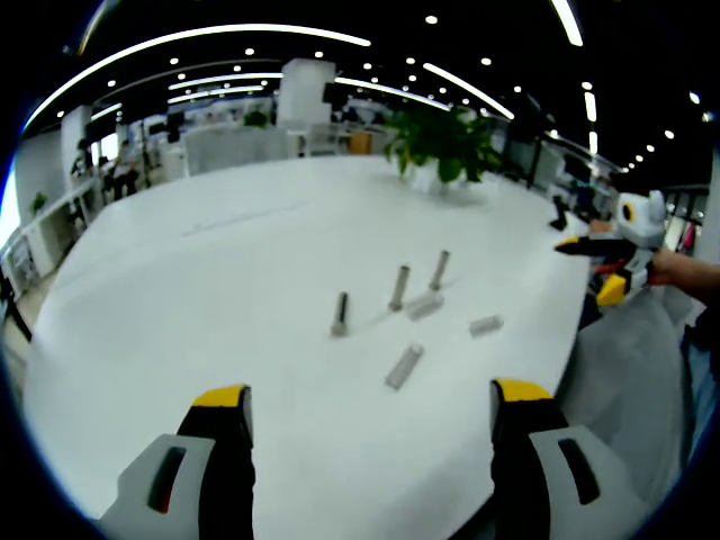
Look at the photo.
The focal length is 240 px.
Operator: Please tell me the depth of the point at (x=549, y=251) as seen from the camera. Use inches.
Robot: approximately 20.6 in
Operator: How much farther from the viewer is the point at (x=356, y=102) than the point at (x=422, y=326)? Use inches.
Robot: approximately 170.2 in
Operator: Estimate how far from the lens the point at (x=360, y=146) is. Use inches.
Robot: approximately 141.0 in
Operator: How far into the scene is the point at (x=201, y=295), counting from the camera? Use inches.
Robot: approximately 10.1 in
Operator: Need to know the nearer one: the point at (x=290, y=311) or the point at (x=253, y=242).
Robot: the point at (x=290, y=311)
